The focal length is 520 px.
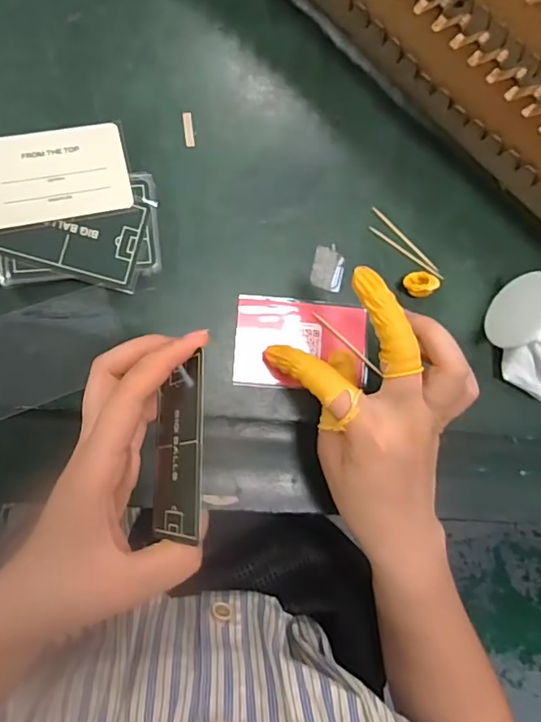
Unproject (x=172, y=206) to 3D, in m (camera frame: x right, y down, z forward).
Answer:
(-0.065, -0.101, 0.318)

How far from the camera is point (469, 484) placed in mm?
395

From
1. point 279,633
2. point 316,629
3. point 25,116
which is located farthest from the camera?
point 316,629

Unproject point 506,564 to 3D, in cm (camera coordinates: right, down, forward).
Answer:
(50.6, 44.0, 127.8)

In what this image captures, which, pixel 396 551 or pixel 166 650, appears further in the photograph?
pixel 396 551

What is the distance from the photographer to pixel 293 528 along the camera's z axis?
40.3 cm

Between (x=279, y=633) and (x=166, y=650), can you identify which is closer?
(x=166, y=650)

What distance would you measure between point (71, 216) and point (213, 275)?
94 millimetres

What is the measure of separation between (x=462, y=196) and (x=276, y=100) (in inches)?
5.64

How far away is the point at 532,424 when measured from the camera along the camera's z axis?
15.52 inches

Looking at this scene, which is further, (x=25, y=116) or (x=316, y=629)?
(x=316, y=629)

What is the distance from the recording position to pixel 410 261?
360 mm

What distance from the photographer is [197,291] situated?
32.3 centimetres

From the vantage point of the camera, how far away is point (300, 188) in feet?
1.127

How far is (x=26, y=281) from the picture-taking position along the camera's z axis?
0.281 meters

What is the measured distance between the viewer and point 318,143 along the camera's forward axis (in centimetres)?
34.6

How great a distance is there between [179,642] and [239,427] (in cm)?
12.7

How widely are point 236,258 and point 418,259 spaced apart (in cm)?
12.4

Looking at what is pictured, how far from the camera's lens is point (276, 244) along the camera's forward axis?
339 millimetres

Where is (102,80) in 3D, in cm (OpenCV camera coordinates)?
(-10.8, -17.9, 30.2)

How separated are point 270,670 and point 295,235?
25.8 centimetres

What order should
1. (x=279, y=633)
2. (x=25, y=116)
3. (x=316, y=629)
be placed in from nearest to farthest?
(x=25, y=116) < (x=279, y=633) < (x=316, y=629)

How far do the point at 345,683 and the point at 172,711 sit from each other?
9.0cm
